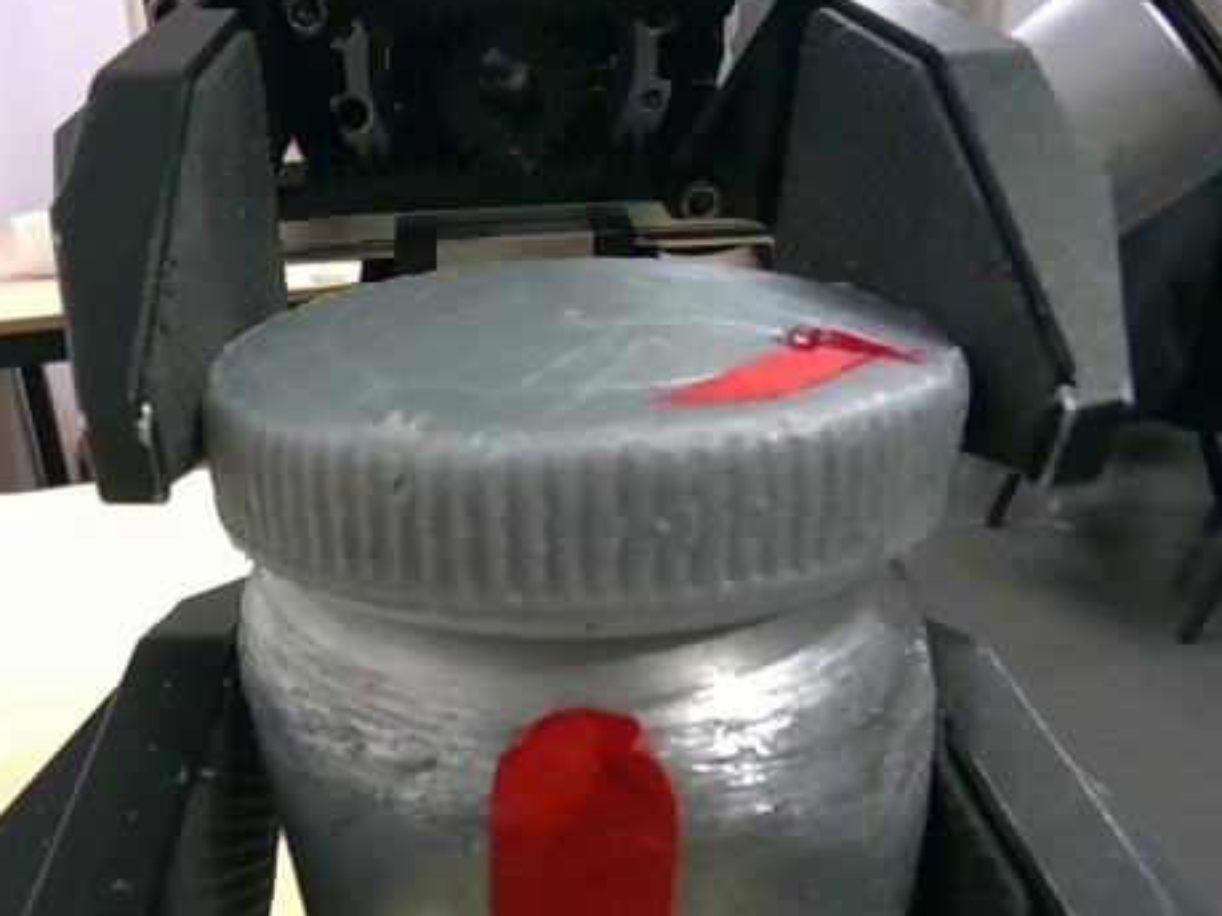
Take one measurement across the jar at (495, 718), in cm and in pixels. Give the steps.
Physical size ≈ 4.3 cm
Endpoints: (256, 718), (933, 718)
Size in the image = 933 - 256 = 677 px
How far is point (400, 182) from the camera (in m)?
0.132
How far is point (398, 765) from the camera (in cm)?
6.1
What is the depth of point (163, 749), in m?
0.070
